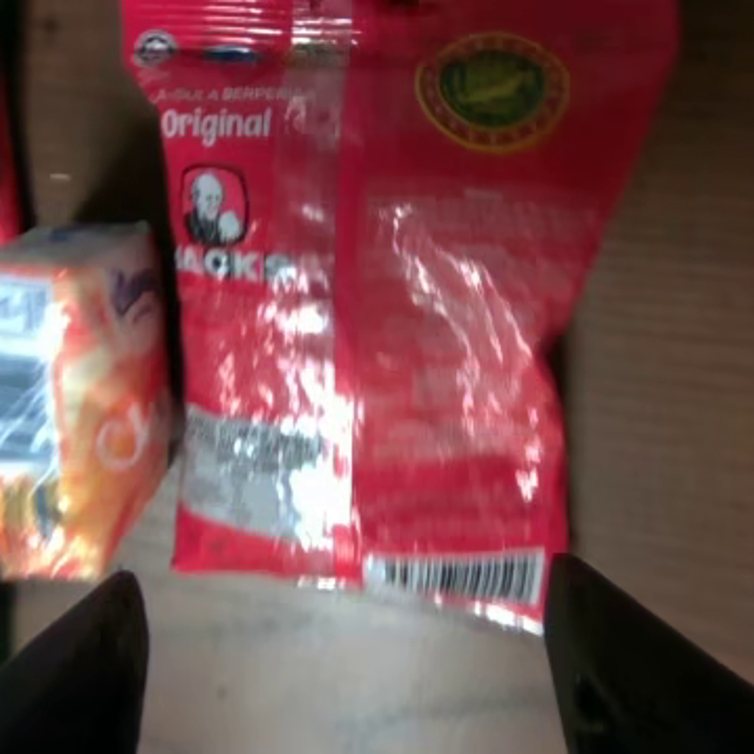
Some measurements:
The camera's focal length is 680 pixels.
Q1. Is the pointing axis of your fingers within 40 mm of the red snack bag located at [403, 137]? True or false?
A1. False

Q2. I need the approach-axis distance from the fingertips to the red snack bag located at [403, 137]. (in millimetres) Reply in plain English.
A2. About 66 mm.

